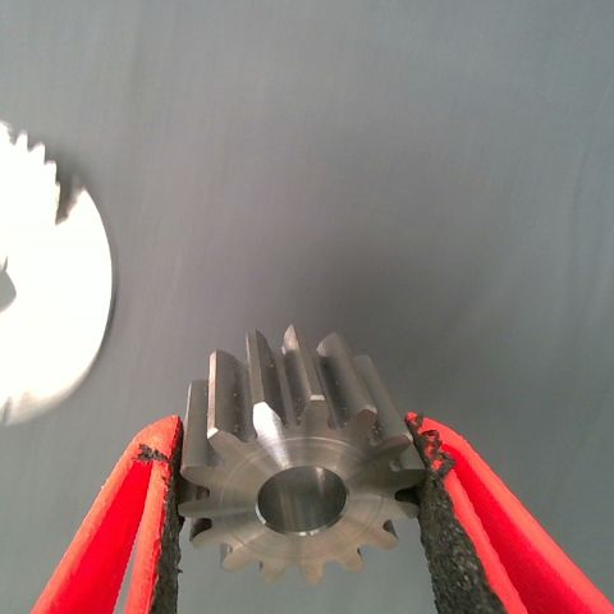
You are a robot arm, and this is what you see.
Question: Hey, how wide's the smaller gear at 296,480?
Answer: 1.6 in.

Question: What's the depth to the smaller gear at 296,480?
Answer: 3.4 in.

